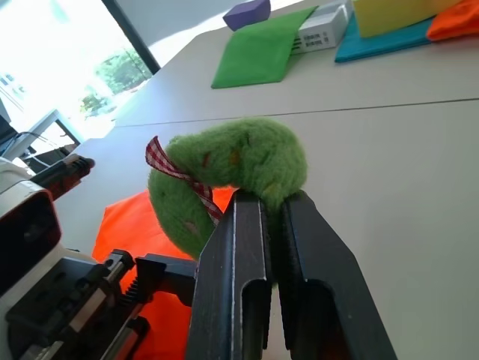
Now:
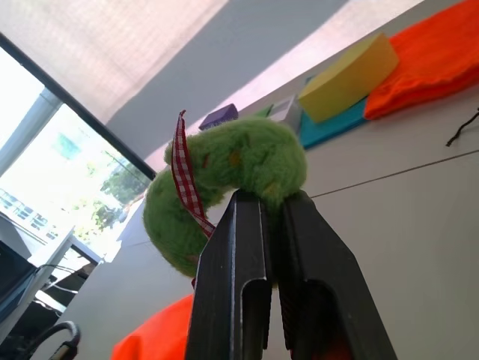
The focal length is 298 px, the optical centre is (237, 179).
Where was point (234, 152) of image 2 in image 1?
moved
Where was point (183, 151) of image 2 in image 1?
moved
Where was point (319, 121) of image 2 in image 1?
[368, 35]
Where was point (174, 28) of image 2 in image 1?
out of view
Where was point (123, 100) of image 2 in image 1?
out of view
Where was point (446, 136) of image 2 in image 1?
out of view
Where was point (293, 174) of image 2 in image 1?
on the gripper
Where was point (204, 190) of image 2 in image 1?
on the gripper
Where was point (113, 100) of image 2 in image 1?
out of view
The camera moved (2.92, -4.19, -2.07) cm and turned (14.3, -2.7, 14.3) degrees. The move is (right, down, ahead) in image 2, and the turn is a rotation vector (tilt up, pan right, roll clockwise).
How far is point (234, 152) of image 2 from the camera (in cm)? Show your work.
In image 1: it moved, so can't triangulate
Depth ≈ 8.8 cm
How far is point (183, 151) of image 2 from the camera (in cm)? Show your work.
In image 1: it moved, so can't triangulate
Depth ≈ 9.0 cm
